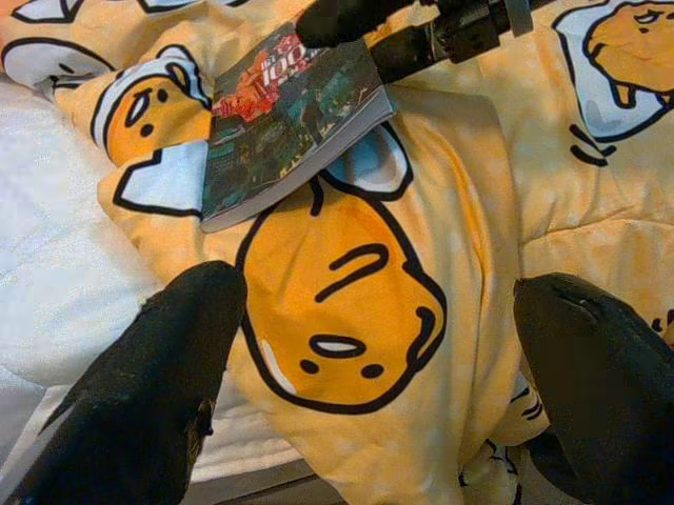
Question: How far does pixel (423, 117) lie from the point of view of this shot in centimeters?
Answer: roughly 29.2cm

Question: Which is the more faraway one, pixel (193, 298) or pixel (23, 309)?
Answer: pixel (23, 309)

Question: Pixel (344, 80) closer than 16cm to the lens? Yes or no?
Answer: no

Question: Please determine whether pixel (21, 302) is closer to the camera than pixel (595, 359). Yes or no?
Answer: no

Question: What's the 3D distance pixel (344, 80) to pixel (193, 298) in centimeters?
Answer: roughly 21.4cm

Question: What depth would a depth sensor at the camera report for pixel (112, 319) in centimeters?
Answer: roughly 28.5cm

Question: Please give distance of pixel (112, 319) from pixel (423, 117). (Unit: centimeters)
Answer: roughly 25.0cm

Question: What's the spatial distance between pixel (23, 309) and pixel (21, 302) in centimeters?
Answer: roughly 0.7cm

